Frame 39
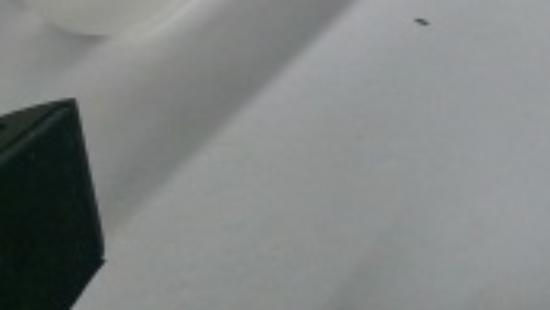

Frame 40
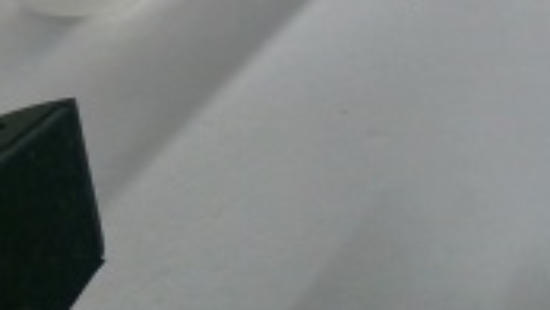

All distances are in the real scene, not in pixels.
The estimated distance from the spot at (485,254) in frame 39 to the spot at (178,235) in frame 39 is 66 millimeters.
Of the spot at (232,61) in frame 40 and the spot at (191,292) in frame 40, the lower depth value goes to the spot at (191,292) in frame 40.
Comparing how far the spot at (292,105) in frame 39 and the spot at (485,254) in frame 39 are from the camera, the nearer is the spot at (485,254) in frame 39.
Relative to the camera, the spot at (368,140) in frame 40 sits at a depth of 145 millimeters.
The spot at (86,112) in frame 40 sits 171 millimeters from the camera.
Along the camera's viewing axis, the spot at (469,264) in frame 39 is 134 millimeters out.
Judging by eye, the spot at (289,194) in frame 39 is 153 millimeters from the camera.
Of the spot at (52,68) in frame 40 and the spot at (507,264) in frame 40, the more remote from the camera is the spot at (52,68) in frame 40.
